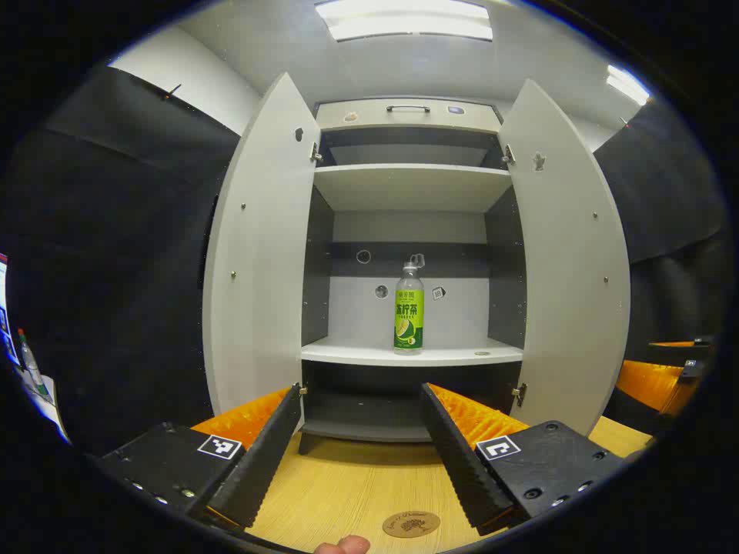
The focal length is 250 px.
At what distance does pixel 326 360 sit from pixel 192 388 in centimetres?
73.2

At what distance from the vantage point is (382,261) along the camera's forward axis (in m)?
0.701

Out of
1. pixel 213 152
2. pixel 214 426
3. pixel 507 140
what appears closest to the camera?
pixel 214 426

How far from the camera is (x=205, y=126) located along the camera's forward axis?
2.249 ft

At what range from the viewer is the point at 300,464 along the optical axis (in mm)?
398

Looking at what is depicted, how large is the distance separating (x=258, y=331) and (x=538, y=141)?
579 millimetres

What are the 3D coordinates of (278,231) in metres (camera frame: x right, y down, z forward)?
(-0.137, -0.078, 0.352)

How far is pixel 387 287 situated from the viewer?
69.3 centimetres

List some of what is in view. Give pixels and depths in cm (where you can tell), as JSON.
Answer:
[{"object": "wooden table", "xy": [348, 478]}, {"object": "cabinet", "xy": [410, 188], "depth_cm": 56.8}, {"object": "bottle", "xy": [409, 308], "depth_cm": 45.9}, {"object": "round coaster", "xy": [410, 524]}]

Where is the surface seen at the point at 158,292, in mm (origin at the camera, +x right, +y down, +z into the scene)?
(-713, 56, 616)

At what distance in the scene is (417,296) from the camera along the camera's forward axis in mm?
461

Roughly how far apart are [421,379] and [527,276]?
44.2 cm

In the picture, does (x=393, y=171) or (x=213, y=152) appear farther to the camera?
(x=213, y=152)

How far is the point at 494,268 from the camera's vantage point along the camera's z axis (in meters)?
0.620

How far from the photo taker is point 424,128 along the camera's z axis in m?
0.502

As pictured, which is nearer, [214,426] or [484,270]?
[214,426]

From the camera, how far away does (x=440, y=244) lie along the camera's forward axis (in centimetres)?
69.1

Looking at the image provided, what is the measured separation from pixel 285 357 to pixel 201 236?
0.778m
